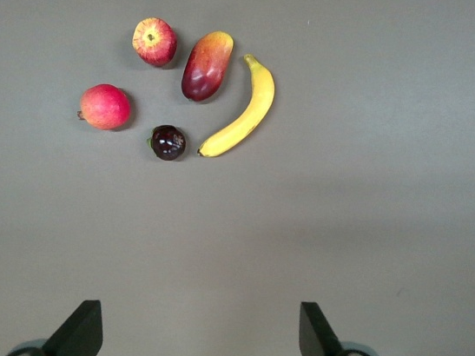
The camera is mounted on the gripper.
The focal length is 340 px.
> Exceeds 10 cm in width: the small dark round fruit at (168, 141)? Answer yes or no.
No.
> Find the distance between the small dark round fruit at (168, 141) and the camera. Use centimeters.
56.7 cm.
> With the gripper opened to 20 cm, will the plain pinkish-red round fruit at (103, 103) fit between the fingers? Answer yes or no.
Yes.
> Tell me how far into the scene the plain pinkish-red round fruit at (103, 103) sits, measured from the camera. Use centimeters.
54.5 cm.
